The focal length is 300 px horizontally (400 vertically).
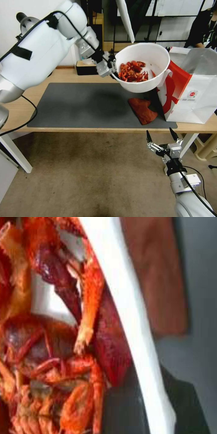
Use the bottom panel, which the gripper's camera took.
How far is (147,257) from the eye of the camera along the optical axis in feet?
1.336

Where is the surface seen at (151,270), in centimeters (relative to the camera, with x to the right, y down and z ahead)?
(5.8, -5.5, 41.1)

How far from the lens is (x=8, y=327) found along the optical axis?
17.3 centimetres

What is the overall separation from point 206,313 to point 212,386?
8.5 centimetres

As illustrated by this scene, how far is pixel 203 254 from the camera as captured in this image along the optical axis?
384 millimetres

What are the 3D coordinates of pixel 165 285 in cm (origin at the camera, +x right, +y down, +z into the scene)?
(7.8, -4.0, 41.0)

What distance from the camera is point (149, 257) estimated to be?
40.6cm

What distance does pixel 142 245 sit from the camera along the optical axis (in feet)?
1.331

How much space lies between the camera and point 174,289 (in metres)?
0.408

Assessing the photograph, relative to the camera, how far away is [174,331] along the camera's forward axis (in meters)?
0.428

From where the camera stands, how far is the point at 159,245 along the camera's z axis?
1.304ft

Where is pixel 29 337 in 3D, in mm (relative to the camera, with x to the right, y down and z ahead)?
(-44, 5, 168)

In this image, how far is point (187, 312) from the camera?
1.382 ft
